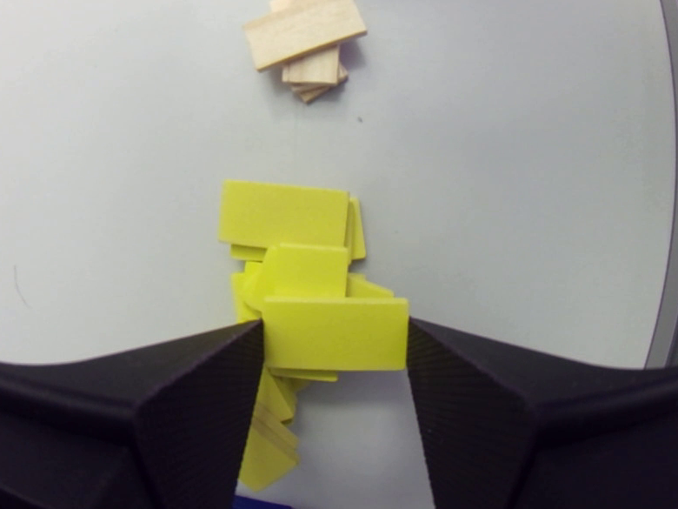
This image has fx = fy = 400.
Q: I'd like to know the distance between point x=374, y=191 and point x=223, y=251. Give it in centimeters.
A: 6.0 centimeters
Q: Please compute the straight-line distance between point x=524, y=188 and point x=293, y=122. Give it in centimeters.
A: 9.0 centimeters
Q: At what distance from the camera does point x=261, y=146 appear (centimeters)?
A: 13.9 centimeters
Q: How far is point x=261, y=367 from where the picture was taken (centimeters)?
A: 13.9 centimeters
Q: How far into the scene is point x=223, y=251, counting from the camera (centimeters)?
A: 14.5 centimeters
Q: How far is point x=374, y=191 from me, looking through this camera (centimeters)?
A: 13.9 centimeters
